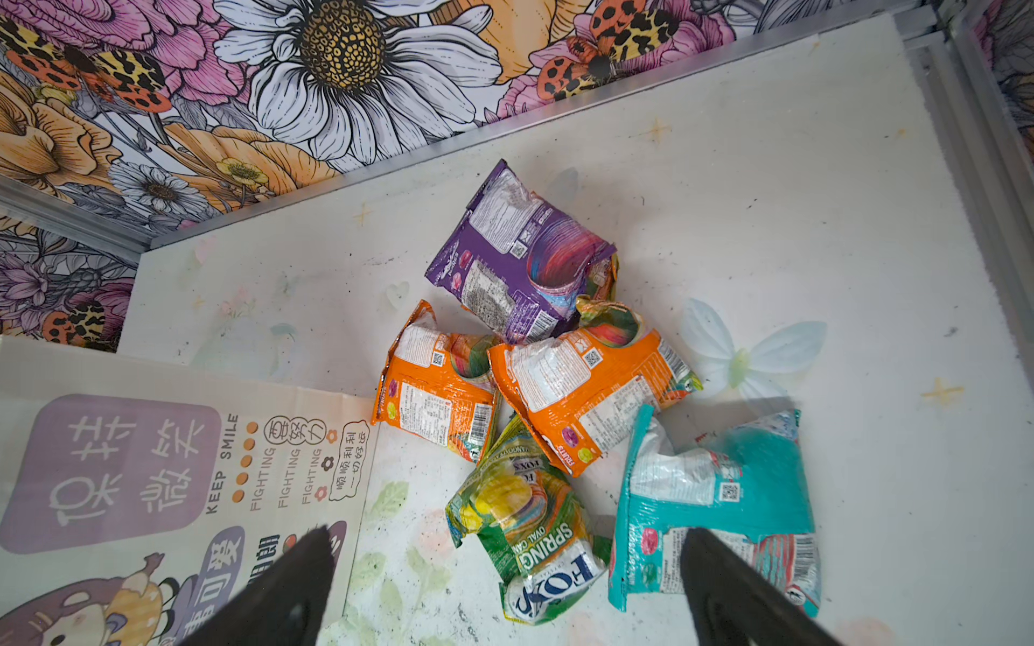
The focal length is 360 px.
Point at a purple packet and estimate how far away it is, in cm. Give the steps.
Location: (518, 259)
Edge pixels: (483, 321), (567, 214)
Apparent span = sqrt((567 - 483)^2 + (321 - 214)^2) = 136 px
Real span: about 11.7 cm
Distance from the camera = focal length * real span / apparent span = 360 * 11.7 / 136 = 31.0 cm
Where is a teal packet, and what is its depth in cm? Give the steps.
Location: (730, 485)
Edge pixels: (619, 507), (811, 513)
Apparent span = sqrt((811 - 619)^2 + (513 - 507)^2) = 192 px
Real span: about 12.6 cm
Distance from the camera = focal length * real span / apparent span = 360 * 12.6 / 192 = 23.6 cm
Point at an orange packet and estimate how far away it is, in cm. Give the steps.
Location: (576, 382)
Edge pixels: (524, 419), (652, 328)
Apparent span = sqrt((652 - 524)^2 + (419 - 328)^2) = 157 px
Real span: about 12.4 cm
Distance from the camera = focal length * real span / apparent span = 360 * 12.4 / 157 = 28.4 cm
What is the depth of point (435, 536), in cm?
35.9
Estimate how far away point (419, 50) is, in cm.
38.8
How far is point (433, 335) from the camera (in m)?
0.350
